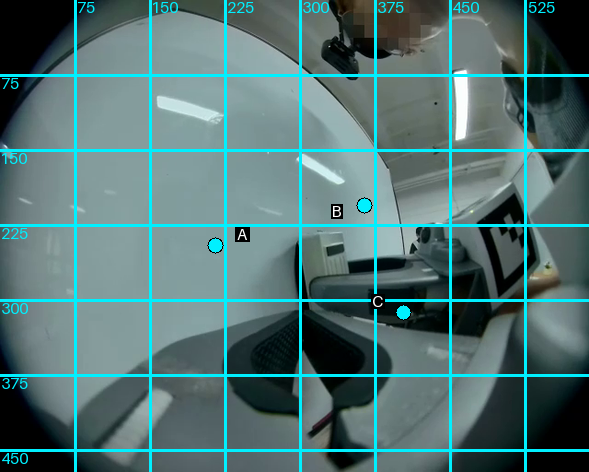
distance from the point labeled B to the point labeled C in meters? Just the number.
0.317
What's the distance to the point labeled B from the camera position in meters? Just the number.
0.342
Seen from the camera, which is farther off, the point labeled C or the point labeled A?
point labeled A
